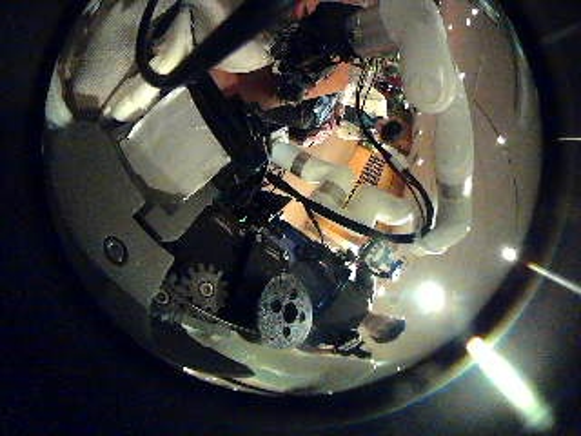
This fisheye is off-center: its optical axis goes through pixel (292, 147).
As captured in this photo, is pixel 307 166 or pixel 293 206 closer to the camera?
pixel 307 166

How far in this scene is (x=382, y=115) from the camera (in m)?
1.059

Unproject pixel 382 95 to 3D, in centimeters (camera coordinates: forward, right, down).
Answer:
(100.9, 77.2, -44.7)

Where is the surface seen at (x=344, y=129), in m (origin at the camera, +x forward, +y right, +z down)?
(1.213, 0.472, -0.159)

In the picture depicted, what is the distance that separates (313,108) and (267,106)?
1.998ft

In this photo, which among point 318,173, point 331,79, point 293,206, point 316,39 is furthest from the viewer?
point 293,206

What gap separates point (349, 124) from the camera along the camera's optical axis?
3.954 ft

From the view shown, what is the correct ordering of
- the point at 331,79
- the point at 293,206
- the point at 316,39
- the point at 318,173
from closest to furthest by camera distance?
the point at 316,39
the point at 318,173
the point at 331,79
the point at 293,206

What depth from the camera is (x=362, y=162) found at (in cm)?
551.9

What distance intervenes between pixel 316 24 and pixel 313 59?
58 millimetres

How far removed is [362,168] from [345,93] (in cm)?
524.7

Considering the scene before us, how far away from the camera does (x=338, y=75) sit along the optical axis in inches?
25.05

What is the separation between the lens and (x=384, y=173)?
507.1 centimetres

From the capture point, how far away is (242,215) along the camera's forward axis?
456 millimetres

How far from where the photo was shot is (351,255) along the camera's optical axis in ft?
1.900

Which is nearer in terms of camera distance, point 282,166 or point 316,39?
point 316,39

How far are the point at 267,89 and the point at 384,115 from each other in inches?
44.51

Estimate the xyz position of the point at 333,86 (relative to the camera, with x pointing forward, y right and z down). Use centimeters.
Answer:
(63.5, 20.1, -30.3)

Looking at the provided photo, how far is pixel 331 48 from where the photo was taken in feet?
0.571

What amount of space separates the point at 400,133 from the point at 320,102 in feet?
2.210

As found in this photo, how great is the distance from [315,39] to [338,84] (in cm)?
57.0

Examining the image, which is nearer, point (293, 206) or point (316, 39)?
point (316, 39)

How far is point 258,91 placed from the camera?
0.330m
